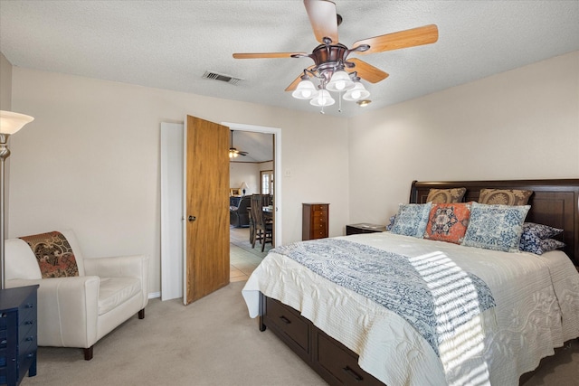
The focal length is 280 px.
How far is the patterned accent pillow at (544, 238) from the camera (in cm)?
235.4
